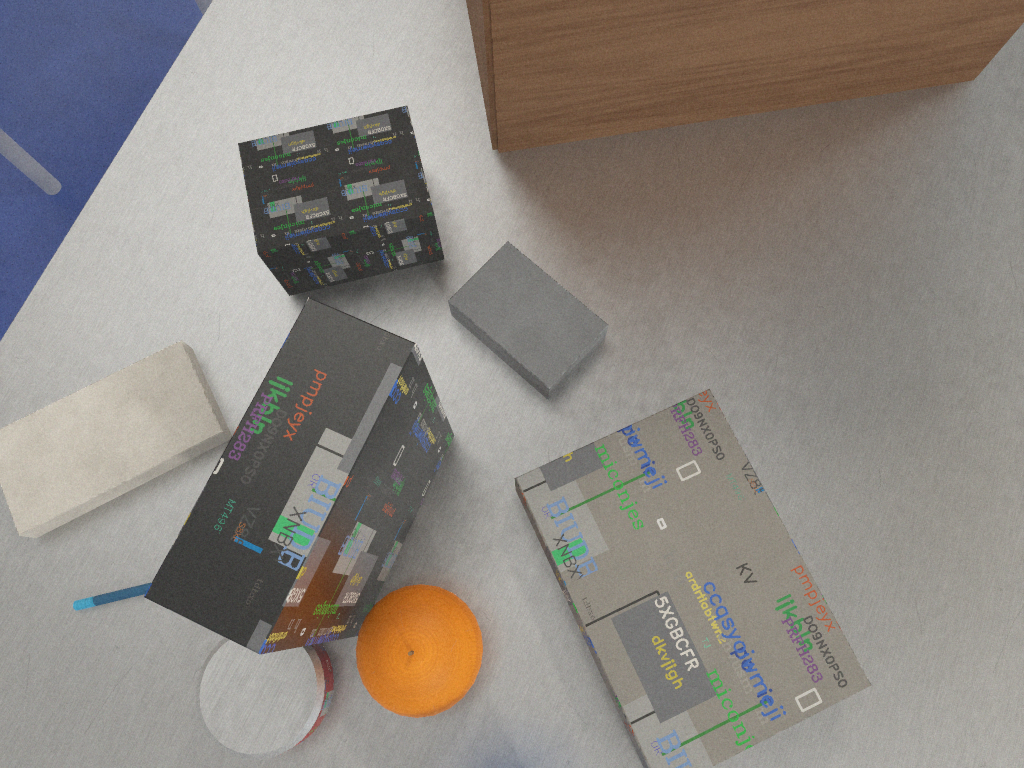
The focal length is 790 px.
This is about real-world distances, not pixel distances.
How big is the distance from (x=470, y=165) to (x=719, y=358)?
10.14 inches

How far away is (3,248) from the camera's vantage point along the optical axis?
131.8 cm

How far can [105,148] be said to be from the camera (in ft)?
4.481

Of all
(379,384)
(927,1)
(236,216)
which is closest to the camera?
(379,384)

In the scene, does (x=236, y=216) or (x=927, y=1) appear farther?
(x=236, y=216)

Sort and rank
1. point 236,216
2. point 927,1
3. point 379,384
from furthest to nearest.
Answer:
point 236,216 → point 927,1 → point 379,384

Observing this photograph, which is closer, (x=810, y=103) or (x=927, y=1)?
(x=927, y=1)

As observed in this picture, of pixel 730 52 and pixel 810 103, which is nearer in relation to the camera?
pixel 730 52

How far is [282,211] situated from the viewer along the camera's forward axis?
56.3cm

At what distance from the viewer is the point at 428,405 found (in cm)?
47.0

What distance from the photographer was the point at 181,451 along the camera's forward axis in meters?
0.577

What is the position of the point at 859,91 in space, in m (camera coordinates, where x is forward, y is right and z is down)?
(0.664, 0.290, -0.244)

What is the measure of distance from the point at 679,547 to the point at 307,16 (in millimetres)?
552

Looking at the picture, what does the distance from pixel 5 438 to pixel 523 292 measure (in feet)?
1.293

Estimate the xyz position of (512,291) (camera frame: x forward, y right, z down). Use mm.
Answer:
(595, 0, -69)

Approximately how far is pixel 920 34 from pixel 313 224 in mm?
476

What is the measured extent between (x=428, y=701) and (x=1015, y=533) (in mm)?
433

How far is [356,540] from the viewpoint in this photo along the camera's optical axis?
0.436 meters

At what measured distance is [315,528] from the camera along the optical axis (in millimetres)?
364

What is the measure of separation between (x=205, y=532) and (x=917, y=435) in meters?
0.501

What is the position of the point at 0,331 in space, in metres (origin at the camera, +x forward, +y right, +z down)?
(1.279, -0.823, -0.084)

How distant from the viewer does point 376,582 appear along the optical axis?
54.2cm

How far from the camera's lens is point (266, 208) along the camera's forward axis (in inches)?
22.22
